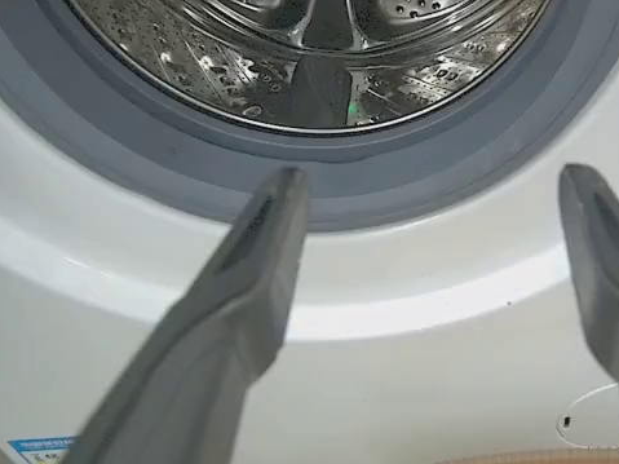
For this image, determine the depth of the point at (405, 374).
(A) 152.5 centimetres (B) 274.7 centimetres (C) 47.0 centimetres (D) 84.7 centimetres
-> (C)
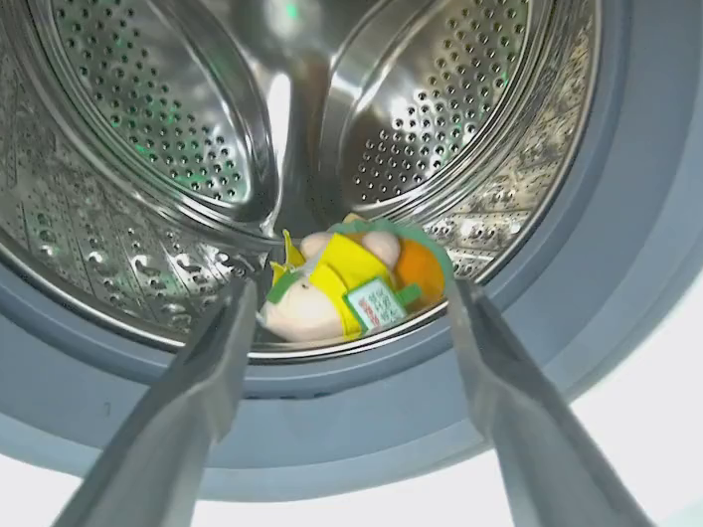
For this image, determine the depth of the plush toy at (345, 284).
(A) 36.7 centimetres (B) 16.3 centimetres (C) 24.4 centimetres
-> (A)
